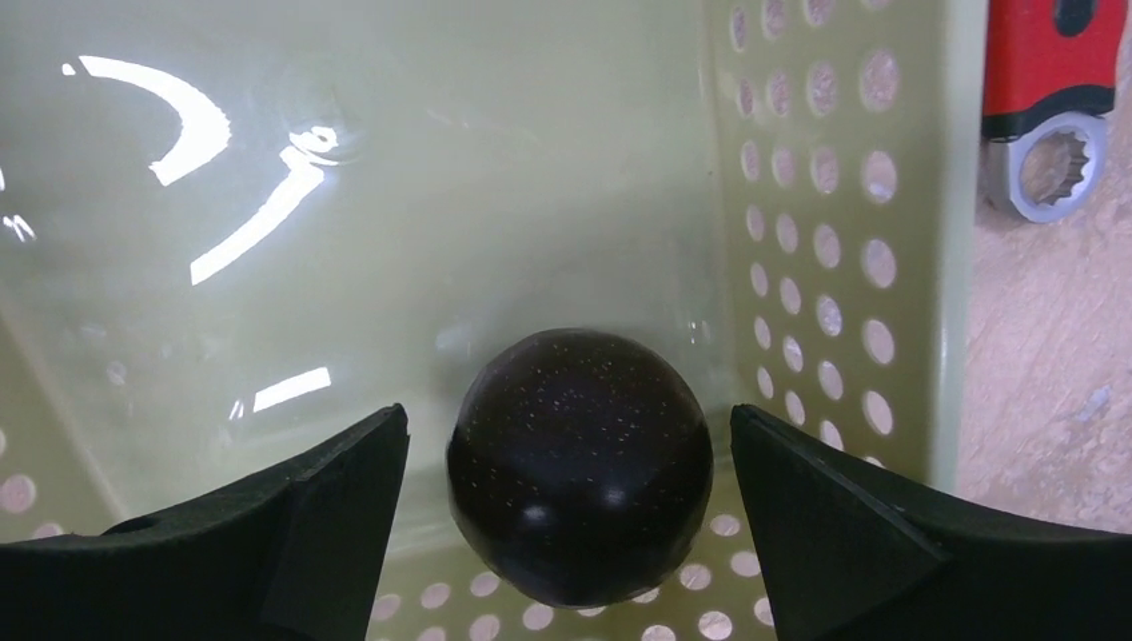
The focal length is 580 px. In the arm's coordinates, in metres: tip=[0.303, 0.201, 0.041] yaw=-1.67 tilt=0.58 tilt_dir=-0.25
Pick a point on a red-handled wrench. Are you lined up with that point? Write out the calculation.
Red-handled wrench: pixel (1051, 36)
Where the gripper would land: (569, 430)
Offset right in the image ≈ 0.125 m
Offset up in the image ≈ 0.098 m
Image right, in the arm's axes = (cos(yaw), sin(yaw)) = (cos(-1.67), sin(-1.67)) = (-0.099, -0.995)
Image up, in the arm's axes = (-sin(yaw), cos(yaw)) = (0.995, -0.099)
Move = offset right × image right + offset up × image up = 0.125 × (-0.099, -0.995) + 0.098 × (0.995, -0.099) = (0.085, -0.134) m
Goal = tip + move = (0.303, 0.201) + (0.085, -0.134) = (0.388, 0.067) m
Distance to move = √(0.085² + (-0.134)²) = 0.159 m
Lined up (within 0.02 m)? 0.159 ≥ 0.02, so no
